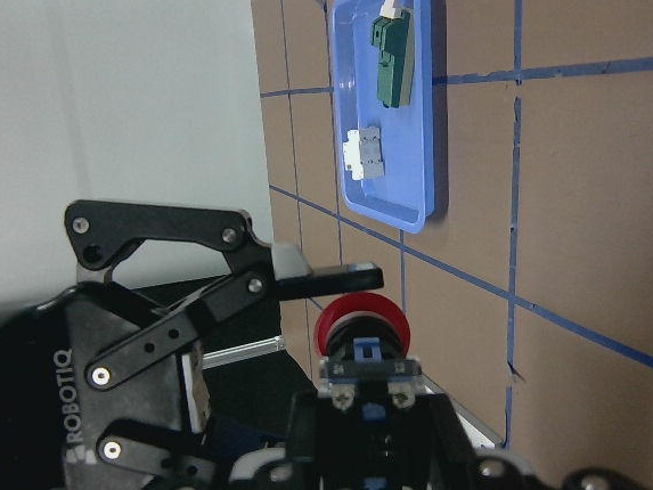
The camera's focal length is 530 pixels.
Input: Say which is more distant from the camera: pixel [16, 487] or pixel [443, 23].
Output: Pixel [443, 23].
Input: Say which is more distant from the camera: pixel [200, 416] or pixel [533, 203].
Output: Pixel [533, 203].
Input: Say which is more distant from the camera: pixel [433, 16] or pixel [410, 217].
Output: Pixel [410, 217].
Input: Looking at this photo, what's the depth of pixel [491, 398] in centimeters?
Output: 65.6cm.
